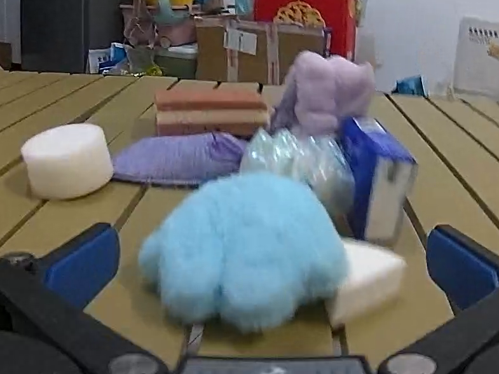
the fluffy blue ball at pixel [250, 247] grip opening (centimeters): 8.1
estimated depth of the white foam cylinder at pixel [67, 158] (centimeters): 28.2
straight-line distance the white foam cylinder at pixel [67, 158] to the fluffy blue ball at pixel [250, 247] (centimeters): 15.8
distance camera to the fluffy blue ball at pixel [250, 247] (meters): 0.186
